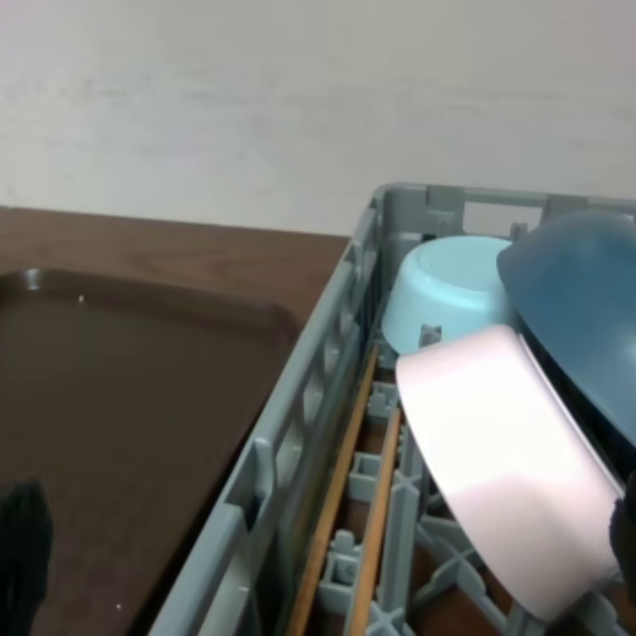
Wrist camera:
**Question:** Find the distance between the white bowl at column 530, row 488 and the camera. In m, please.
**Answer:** 0.187 m

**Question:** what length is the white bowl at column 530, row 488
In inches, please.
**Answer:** 4.0 in

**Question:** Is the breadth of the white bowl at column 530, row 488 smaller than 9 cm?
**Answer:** yes

